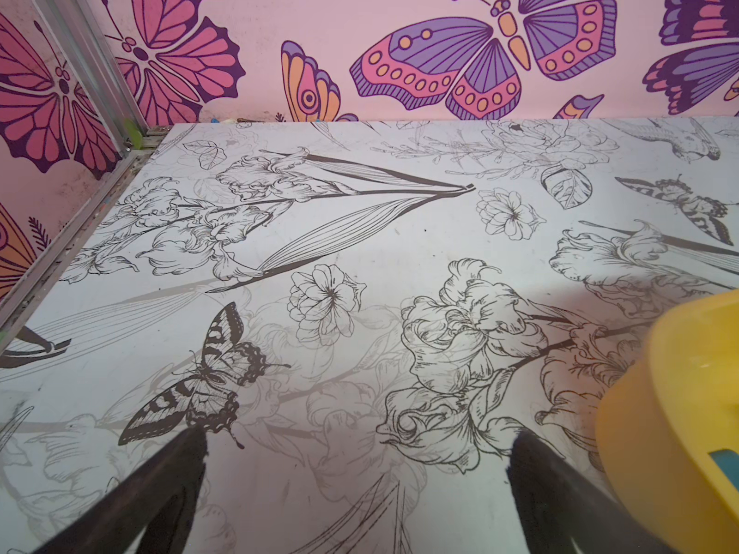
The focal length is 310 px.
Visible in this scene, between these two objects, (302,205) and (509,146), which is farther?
(509,146)

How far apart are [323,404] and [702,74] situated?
0.549 metres

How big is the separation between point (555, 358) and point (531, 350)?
1.4 cm

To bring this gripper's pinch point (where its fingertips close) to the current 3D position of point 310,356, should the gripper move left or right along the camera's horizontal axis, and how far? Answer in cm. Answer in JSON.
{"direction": "left", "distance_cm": 3.4}

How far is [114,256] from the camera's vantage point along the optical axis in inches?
9.49

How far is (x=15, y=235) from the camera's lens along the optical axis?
0.278 metres

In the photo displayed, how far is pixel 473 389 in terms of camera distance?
0.181 meters

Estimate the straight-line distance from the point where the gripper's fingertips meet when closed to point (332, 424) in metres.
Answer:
0.079

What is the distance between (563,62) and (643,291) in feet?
0.915

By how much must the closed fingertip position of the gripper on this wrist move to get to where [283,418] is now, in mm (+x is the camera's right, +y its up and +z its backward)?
(-44, -24, -74)

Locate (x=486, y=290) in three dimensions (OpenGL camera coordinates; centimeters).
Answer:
(8.3, -0.9, -22.5)

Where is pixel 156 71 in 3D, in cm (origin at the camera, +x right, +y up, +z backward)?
(-26.0, 23.5, -36.7)

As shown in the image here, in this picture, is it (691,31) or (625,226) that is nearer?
(625,226)

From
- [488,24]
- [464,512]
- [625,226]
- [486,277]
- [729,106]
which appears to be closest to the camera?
[464,512]

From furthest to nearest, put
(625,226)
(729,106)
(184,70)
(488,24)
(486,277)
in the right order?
1. (729,106)
2. (184,70)
3. (488,24)
4. (625,226)
5. (486,277)

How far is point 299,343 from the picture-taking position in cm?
19.8

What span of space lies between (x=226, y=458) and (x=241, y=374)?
0.139 ft

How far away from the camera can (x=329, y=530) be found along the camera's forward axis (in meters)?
0.141

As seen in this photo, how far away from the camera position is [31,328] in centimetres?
20.1

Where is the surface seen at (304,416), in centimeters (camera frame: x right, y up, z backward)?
(-3.6, -7.1, -17.1)

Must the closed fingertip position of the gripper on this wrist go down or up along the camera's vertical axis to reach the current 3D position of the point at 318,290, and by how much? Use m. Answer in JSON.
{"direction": "up", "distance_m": 0.040}

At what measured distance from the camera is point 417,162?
32.4 cm

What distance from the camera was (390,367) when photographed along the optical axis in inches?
7.43

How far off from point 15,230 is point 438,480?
1.333ft

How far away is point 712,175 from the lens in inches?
12.31

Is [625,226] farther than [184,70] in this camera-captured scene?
No

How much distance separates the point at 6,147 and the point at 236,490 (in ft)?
1.181
